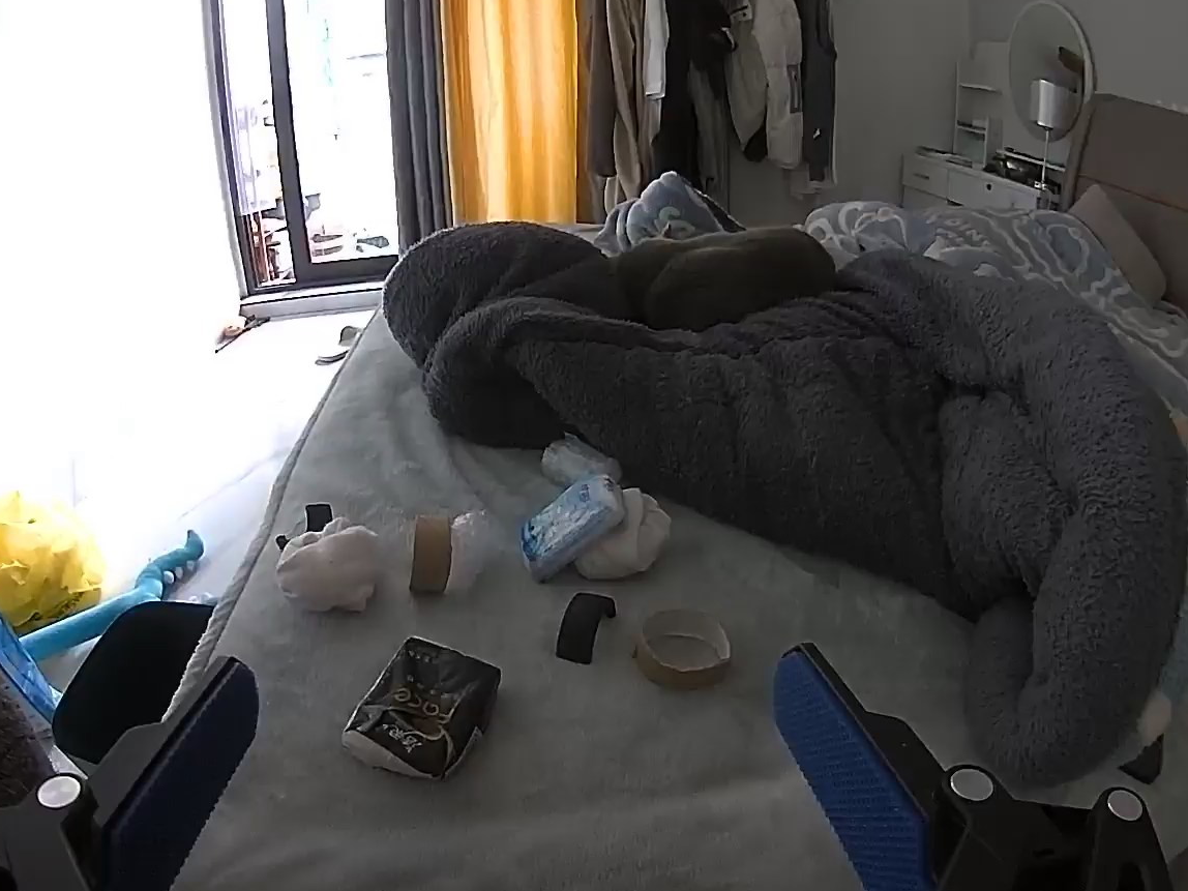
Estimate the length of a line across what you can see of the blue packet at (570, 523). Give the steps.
Actual size ≈ 7.5 cm
Opposite edges: (525, 560), (617, 486)
Size in the image = sqrt((617 - 525)^2 + (560 - 486)^2) = 118 px
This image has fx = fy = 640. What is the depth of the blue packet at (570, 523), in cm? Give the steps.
Depth = focal length * actual size / size in the image = 640 * 7.5 / 118 = 40.7 cm
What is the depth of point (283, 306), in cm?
233.8
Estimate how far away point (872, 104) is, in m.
1.866
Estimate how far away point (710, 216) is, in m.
0.780
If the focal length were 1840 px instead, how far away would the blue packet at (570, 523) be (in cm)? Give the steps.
Depth = focal length * actual size / size in the image = 1840 * 7.5 / 118 = 116.9 cm
